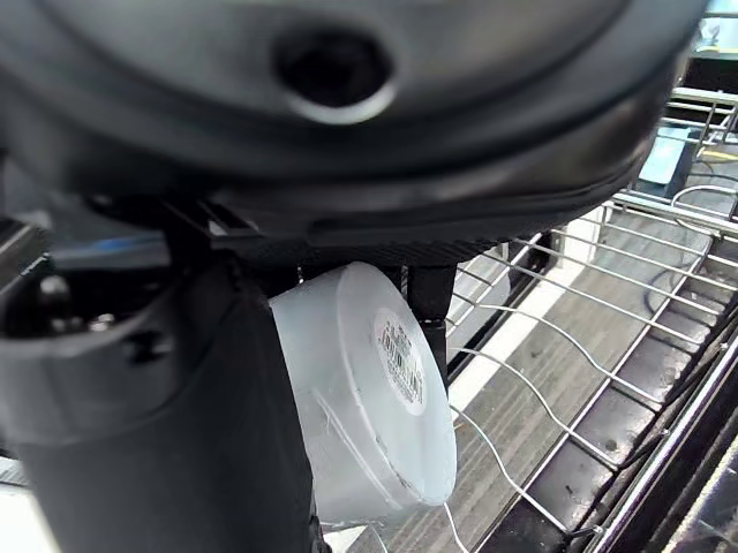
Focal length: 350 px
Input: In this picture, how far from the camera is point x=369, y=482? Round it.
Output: ~0.08 m
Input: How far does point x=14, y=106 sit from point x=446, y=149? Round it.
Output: ~0.06 m
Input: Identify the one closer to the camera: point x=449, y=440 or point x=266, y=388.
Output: point x=266, y=388
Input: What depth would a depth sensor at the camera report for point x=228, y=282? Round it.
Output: ~0.06 m
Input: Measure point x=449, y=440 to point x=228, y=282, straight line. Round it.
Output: ~0.09 m
